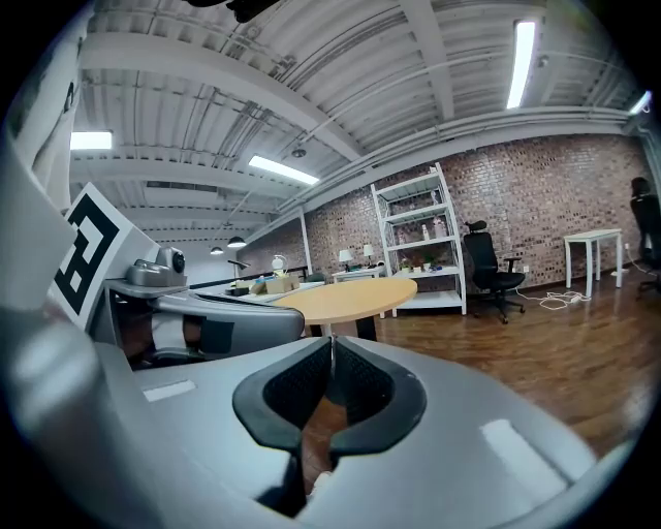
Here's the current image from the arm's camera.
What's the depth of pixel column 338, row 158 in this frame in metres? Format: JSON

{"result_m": 2.82}

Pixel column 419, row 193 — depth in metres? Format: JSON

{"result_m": 2.30}

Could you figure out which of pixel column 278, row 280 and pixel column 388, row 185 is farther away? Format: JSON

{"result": "pixel column 388, row 185"}

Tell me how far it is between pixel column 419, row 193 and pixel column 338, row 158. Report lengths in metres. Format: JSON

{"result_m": 1.74}

